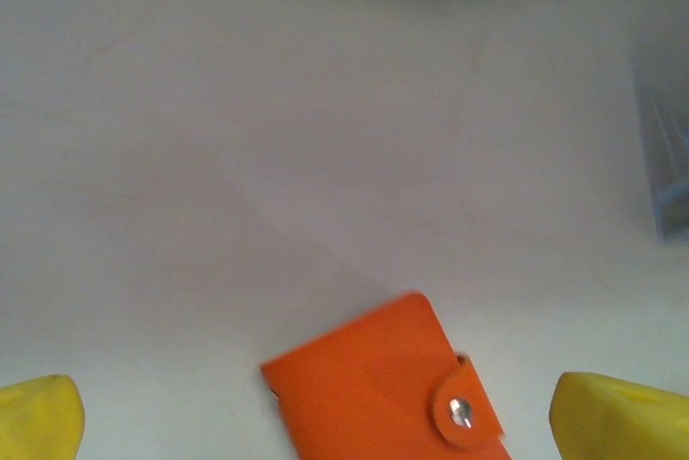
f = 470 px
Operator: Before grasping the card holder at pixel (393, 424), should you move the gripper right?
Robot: Yes.
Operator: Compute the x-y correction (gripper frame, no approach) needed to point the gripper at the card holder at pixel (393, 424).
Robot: Right: 31 mm, then down: 78 mm.
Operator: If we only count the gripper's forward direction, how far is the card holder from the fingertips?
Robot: 61 mm.
